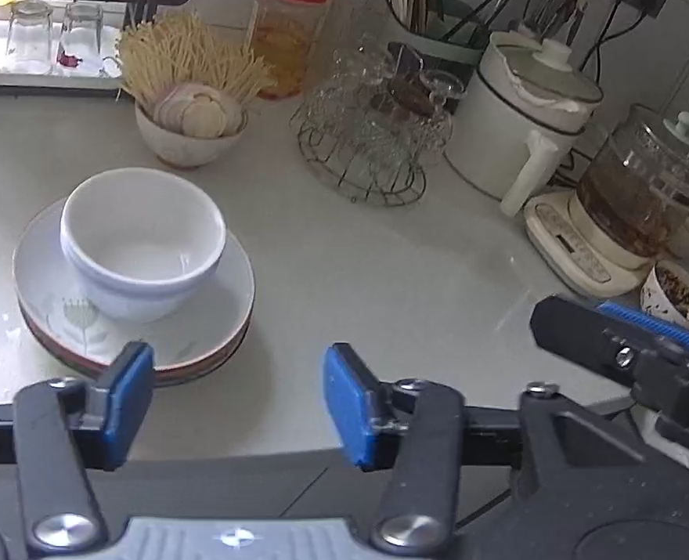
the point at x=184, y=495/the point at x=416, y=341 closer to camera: The point at x=184, y=495.
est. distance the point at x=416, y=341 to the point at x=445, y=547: 0.503m.
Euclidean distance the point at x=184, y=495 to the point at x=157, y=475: 0.035m.
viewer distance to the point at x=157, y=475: 0.392m.
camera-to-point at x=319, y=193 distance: 0.661m.
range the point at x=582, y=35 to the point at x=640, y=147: 0.423m.
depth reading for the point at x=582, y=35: 0.973m.
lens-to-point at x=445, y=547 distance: 0.065m.
